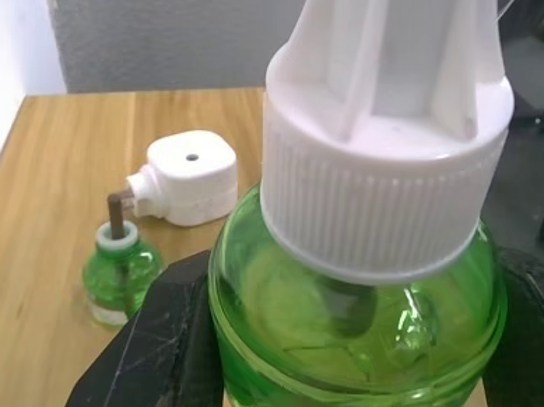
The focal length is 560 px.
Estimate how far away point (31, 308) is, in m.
0.30
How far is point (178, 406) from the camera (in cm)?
6.0
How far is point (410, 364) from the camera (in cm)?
6.7
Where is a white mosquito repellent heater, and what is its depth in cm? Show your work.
Location: (192, 178)
Edge pixels: (129, 178), (238, 178)
Span in the image = 238 - 129 = 109 px
True span ≈ 6.9 cm
Distance = focal length · true span / span in the image = 560 · 6.9 / 109 = 35.4 cm
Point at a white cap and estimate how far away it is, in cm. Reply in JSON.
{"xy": [385, 146], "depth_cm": 5.5}
